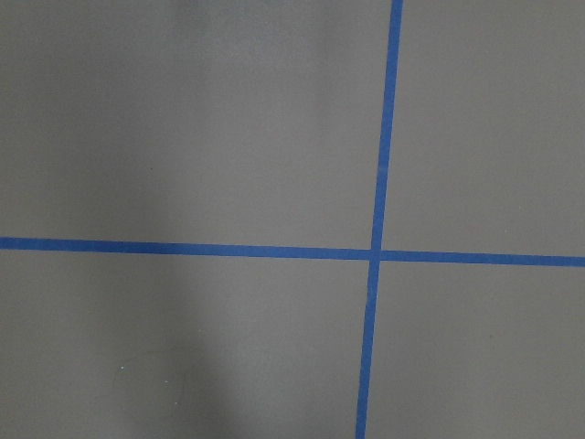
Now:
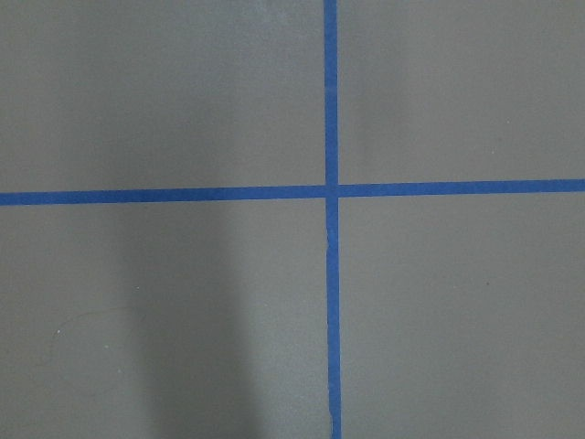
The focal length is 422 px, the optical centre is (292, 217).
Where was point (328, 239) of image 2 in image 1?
[368, 295]
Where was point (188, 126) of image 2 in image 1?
[258, 192]
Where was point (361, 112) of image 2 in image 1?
[405, 190]
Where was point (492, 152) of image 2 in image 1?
[505, 230]
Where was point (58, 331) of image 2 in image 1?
[122, 367]
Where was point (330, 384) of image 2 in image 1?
[358, 416]
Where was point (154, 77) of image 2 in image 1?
[232, 146]
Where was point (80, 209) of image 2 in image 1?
[153, 259]
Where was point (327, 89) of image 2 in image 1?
[380, 169]
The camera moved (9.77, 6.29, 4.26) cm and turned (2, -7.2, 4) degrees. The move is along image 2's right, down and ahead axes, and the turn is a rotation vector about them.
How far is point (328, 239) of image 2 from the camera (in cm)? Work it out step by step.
In image 1: (368, 295)
Lens distortion: small
With the camera's turn undone = (368, 295) rotated by (-2, 7.2, -4) degrees = (431, 306)
Parallax in x = 431 - 328 = 103 px
Pixels from centre = 431 - 292 = 139 px
Depth = (focal length × move right - pixels from centre × move ahead) / parallax = (422 × 9.77 - 139 × 4.26) / 103 = (4122.94 - 592.14) / 103 = 3530.8 / 103 = 34.3 cm
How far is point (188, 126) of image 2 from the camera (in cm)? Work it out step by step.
In image 1: (258, 192)
Lens distortion: small
With the camera's turn undone = (258, 192) rotated by (-2, 7.2, -4) degrees = (310, 207)
Parallax in x = 310 - 188 = 122 px
Pixels from centre = 310 - 292 = 18 px
Depth = (focal length × move right - pixels from centre × move ahead) / parallax = (422 × 9.77 - 18 × 4.26) / 122 = (4122.94 - 76.68) / 122 = 4046.26 / 122 = 33.2 cm
